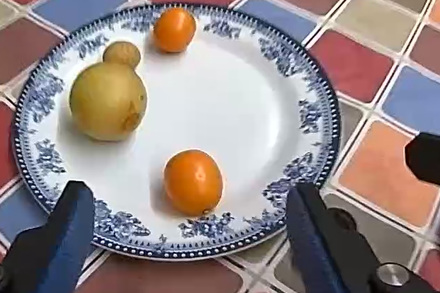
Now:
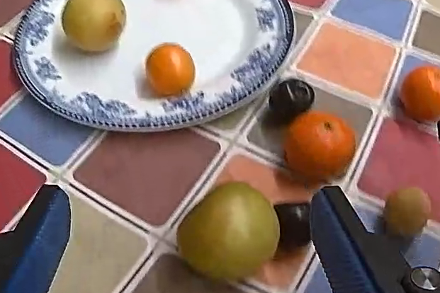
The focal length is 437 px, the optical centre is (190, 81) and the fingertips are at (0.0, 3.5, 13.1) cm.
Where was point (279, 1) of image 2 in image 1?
[326, 91]
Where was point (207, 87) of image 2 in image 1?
[234, 206]
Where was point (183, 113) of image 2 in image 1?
[203, 241]
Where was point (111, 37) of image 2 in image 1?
[127, 128]
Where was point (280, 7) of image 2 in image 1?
[326, 100]
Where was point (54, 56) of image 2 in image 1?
[60, 139]
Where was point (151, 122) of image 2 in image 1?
[166, 250]
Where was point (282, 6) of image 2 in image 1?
[328, 98]
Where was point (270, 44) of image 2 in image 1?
[312, 154]
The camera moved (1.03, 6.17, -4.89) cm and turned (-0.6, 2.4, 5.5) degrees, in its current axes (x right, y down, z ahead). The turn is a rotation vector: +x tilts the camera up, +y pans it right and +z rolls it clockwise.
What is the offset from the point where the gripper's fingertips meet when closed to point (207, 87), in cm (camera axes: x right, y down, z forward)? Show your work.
Same point in image 1: (234, 206)
Lens distortion: small
Corrected for the turn = (234, 206) rotated by (0.6, -2.4, -5.5) degrees = (227, 197)
Disparity in y = 197 - 87 = 110 px
Pixels from centre = 197 - 81 = 116 px
Depth = (focal length * move down - pixels from centre * move ahead) / disparity = (437 * 6.17 - 116 * (-4.89)) / 110 = (2696.29 - (-567.24)) / 110 = 3263.53 / 110 = 29.7 cm
Right of the camera = (x - centre x) * depth / focal length = (207 - 190) * 29.7 / 437 = 1.2 cm
Down from the camera = (y - centre y) * depth / focal length = (87 - 81) * 29.7 / 437 = 0.4 cm
From the fingertips = (right, down, depth) - fingertips = (1.2, 0.4, 29.7) - (0.0, 3.5, 13.1) = (1.2, -3.1, 16.6) cm
Would closing now pinch that exact spot? no
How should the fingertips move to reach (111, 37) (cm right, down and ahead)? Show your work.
Same point in image 1: (127, 128)
Lens distortion: small
Corrected for the turn = (127, 128) rotated by (0.6, -2.4, -5.5) degrees = (113, 130)
Disparity in y = 130 - 37 = 93 px
Pixels from centre = 130 - 81 = 49 px
Depth = (focal length * move down - pixels from centre * move ahead) / disparity = (437 * 6.17 - 49 * (-4.89)) / 93 = (2696.29 - (-239.61)) / 93 = 2935.9 / 93 = 31.6 cm
Right of the camera = (x - centre x) * depth / focal length = (111 - 190) * 31.6 / 437 = -5.7 cm
Down from the camera = (y - centre y) * depth / focal length = (37 - 81) * 31.6 / 437 = -3.2 cm
From the fingertips = (right, down, depth) - fingertips = (-5.7, -3.2, 31.6) - (0.0, 3.5, 13.1) = (-5.7, -6.7, 18.5) cm
Would closing now pinch that exact spot? no
